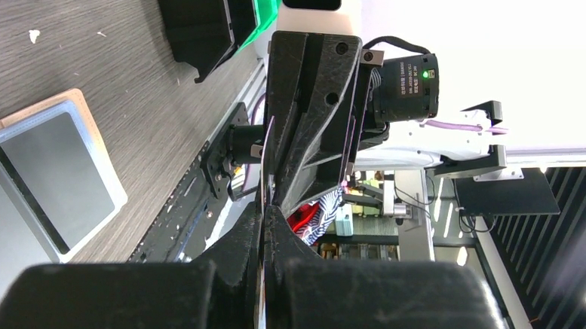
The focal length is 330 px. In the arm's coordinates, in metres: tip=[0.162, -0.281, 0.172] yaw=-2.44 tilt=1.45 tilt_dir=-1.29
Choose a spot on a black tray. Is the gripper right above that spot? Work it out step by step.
Black tray: pixel (203, 19)
Going straight down, the gripper lands at: (16, 215)
Error right in the image ≈ 0.123 m
Error up in the image ≈ 0.222 m
Image right, in the arm's axes = (cos(yaw), sin(yaw)) = (cos(-2.44), sin(-2.44)) = (-0.764, -0.645)
Image up, in the arm's axes = (-sin(yaw), cos(yaw)) = (0.645, -0.764)
Move = error right × image right + error up × image up = 0.123 × (-0.764, -0.645) + 0.222 × (0.645, -0.764) = (0.049, -0.249) m
Target = tip + move = (0.162, -0.281) + (0.049, -0.249) = (0.211, -0.530) m
Length of the move = √(0.049² + (-0.249)²) = 0.254 m
Lined up (within 0.02 m)? 0.254 ≥ 0.02, so no
